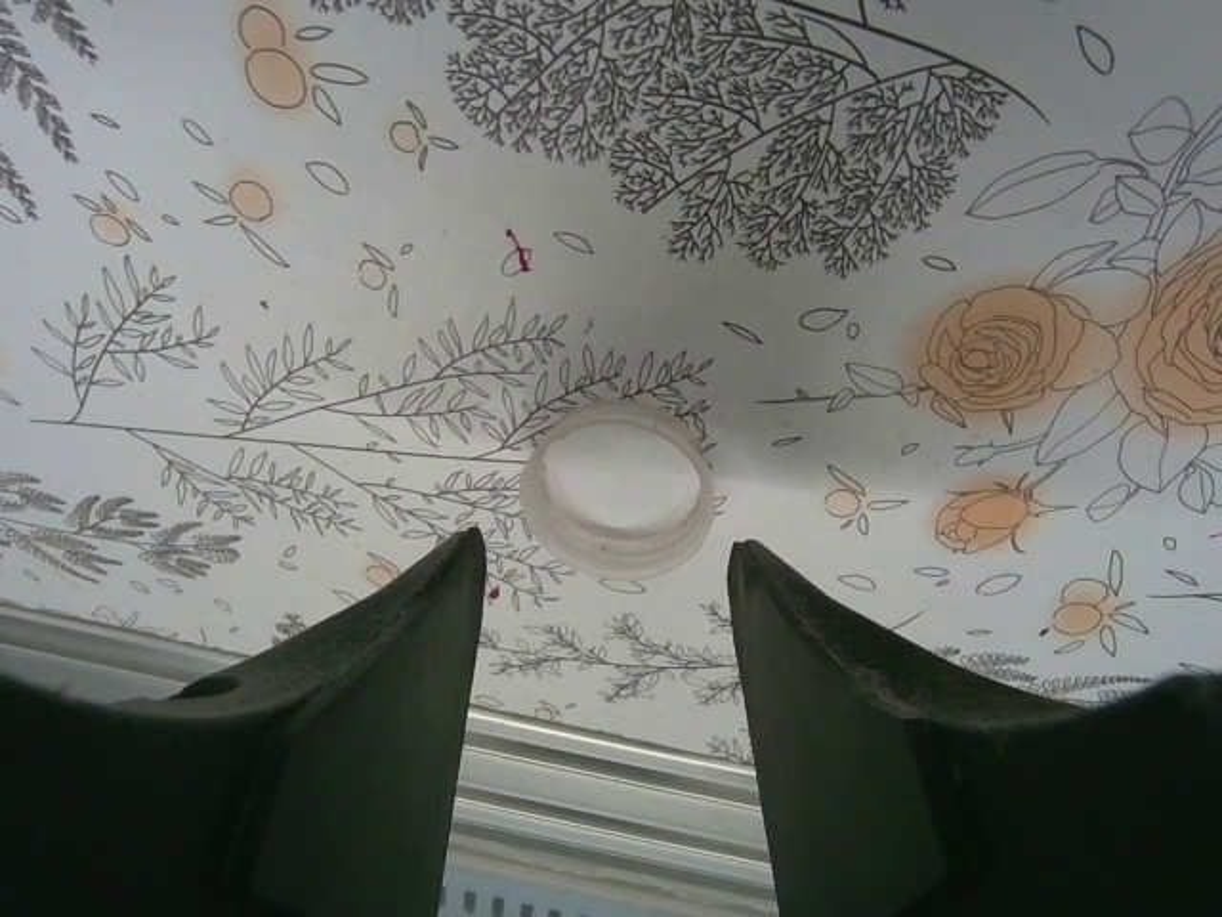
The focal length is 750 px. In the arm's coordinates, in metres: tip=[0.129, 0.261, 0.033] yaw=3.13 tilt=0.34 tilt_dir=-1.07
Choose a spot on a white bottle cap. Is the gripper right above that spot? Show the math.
White bottle cap: at (615, 490)
Spot straight below the gripper: (626, 480)
Gap right in the picture: about -0.002 m
Gap up in the picture: about -0.002 m
Picture right, in the arm's axes = (cos(yaw), sin(yaw)) = (cos(3.13), sin(3.13)) = (-1.000, 0.012)
Picture up, in the arm's axes = (-sin(yaw), cos(yaw)) = (-0.012, -1.000)
Move = gap right * picture right + gap up * picture up = -0.002 * (-1.000, 0.012) + (-0.002) * (-0.012, -1.000) = (0.002, 0.002) m
Goal = tip + move = (0.129, 0.261) + (0.002, 0.002) = (0.131, 0.263) m
Distance to move = sqrt(0.002^2 + 0.002^2) = 0.003 m
Lined up (within 0.02 m)? 0.003 < 0.02, so yes
